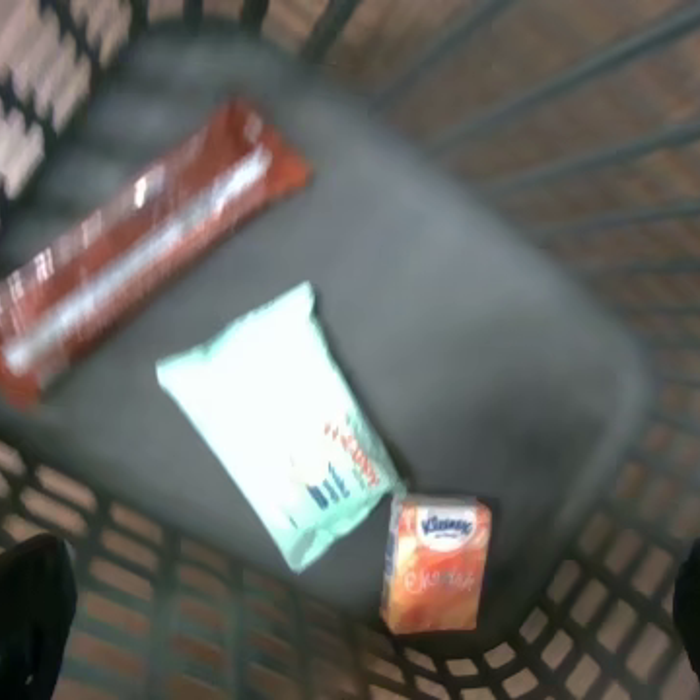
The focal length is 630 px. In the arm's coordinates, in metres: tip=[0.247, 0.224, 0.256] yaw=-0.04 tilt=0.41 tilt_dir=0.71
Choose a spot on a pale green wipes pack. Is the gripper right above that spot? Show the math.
Pale green wipes pack: pixel (257, 387)
Spot straight below the gripper: (227, 336)
Gap right in the image ≈ 0.014 m
Gap up in the image ≈ -0.025 m
Image right, in the arm's axes = (cos(yaw), sin(yaw)) = (cos(-0.04), sin(-0.04)) = (0.999, -0.040)
Image up, in the arm's axes = (-sin(yaw), cos(yaw)) = (0.040, 0.999)
Move = gap right × image right + gap up × image up = 0.014 × (0.999, -0.040) + (-0.025) × (0.040, 0.999) = (0.013, -0.026) m
Target = tip + move = (0.247, 0.224) + (0.013, -0.026) = (0.260, 0.198) m
Distance to move = √(0.013² + (-0.026)²) = 0.029 m
Lined up (within 0.02 m)? 0.029 ≥ 0.02, so no
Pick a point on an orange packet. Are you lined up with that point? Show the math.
Orange packet: pixel (438, 525)
Spot straight below the gripper: (227, 336)
Gap right in the image ≈ 0.109 m
Gap up in the image ≈ -0.107 m
Image right, in the arm's axes = (cos(yaw), sin(yaw)) = (cos(-0.04), sin(-0.04)) = (0.999, -0.040)
Image up, in the arm's axes = (-sin(yaw), cos(yaw)) = (0.040, 0.999)
Move = gap right × image right + gap up × image up = 0.109 × (0.999, -0.040) + (-0.107) × (0.040, 0.999) = (0.105, -0.111) m
Target = tip + move = (0.247, 0.224) + (0.105, -0.111) = (0.352, 0.113) m
Distance to move = √(0.105² + (-0.111)²) = 0.153 m
Lined up (within 0.02 m)? 0.153 ≥ 0.02, so no
